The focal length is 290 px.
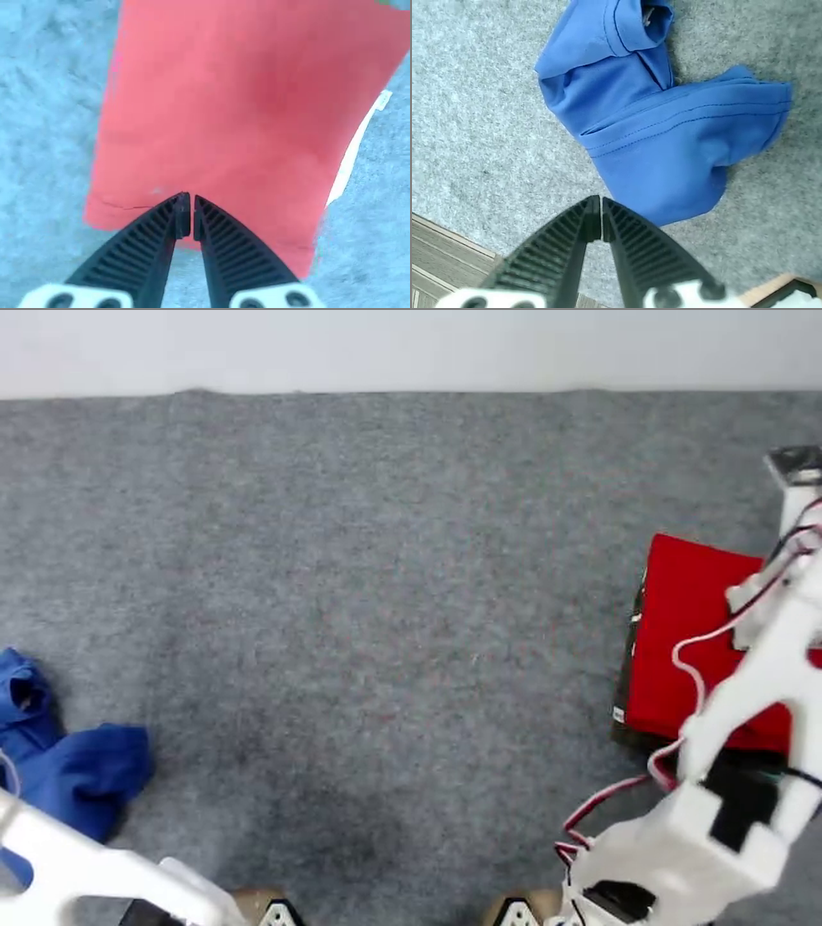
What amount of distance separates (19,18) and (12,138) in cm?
8.8

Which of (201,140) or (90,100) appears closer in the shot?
(201,140)

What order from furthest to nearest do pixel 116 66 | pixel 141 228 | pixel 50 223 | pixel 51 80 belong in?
pixel 50 223, pixel 51 80, pixel 116 66, pixel 141 228

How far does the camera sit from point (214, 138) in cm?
17.7

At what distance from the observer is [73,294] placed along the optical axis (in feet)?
0.23

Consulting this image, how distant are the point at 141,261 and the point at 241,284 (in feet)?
0.10

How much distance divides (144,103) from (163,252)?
0.09 m

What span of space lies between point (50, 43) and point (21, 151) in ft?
0.28

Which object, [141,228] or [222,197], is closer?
[141,228]

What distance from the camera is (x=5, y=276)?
0.847 ft

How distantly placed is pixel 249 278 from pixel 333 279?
24.9 cm

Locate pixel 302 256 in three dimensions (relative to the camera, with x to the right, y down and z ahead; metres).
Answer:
(0.056, 0.063, 0.178)

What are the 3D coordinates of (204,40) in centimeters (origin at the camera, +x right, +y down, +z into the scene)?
(-0.4, -6.3, 15.9)

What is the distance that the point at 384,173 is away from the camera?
0.26 metres

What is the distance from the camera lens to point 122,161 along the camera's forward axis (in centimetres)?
17.3

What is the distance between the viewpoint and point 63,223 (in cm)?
24.8

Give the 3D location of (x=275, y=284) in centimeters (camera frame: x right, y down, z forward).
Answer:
(1.8, 3.7, 8.2)

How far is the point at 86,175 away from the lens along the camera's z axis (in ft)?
0.78

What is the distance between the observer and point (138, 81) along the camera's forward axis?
160 mm

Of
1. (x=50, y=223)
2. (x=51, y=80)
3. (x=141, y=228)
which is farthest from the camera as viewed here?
(x=50, y=223)

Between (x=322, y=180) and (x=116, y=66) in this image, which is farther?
(x=322, y=180)

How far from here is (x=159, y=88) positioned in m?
0.16

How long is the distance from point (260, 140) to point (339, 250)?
171mm
